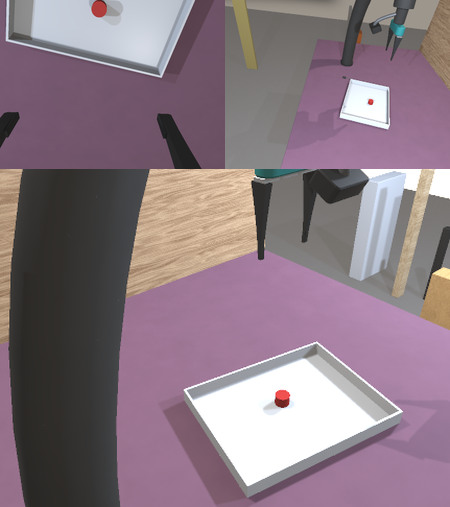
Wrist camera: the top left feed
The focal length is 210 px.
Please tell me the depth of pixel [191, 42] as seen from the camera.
The depth is 41.8 cm.
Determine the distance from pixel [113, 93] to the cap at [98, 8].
Around 19.3 cm, point to point.
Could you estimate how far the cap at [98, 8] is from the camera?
35.9 cm, roughly.
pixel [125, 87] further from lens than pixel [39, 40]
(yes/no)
Yes.
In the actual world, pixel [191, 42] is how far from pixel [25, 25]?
Close to 32.7 cm.
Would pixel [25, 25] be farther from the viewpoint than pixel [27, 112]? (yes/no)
No.
